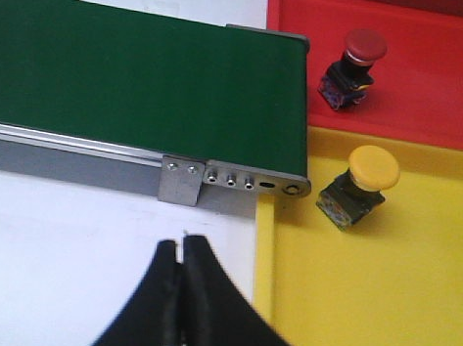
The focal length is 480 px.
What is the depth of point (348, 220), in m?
0.396
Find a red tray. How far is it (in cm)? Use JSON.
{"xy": [432, 92], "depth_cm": 51.5}
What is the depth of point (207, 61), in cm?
41.6
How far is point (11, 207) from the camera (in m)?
0.400
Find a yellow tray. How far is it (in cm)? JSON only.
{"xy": [384, 301], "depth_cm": 38.0}
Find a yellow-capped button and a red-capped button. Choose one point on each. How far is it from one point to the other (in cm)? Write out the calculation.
Yellow-capped button: pixel (373, 167), depth ≈ 36.0 cm
Red-capped button: pixel (367, 47), depth ≈ 43.3 cm
Gap in the image plane ≈ 10.7 cm
Depth gap = 43.3 - 36.0 = 7.3 cm
Distance = sqrt(gap in the image plane^2 + depth gap^2) = sqrt(10.7^2 + 7.3^2) = 13.0 cm
